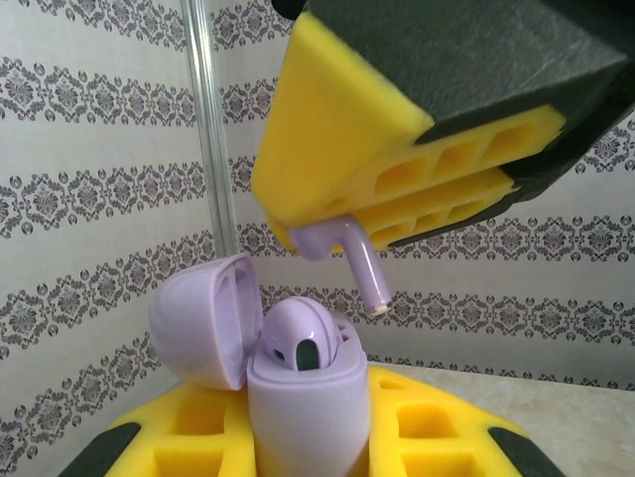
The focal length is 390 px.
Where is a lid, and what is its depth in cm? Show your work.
Pixel: (205, 310)
Endpoints: (206, 263), (206, 386)
Apparent span = 386 - 263 = 123 px
Real span ≈ 2.1 cm
Depth = focal length × real span / apparent span = 390 × 2.1 / 123 = 6.7 cm
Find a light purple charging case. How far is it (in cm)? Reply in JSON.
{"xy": [310, 412], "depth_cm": 5.7}
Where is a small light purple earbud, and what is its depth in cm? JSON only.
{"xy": [314, 240], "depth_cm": 8.5}
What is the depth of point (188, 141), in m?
0.73
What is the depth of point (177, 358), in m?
0.07
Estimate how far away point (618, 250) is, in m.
0.57
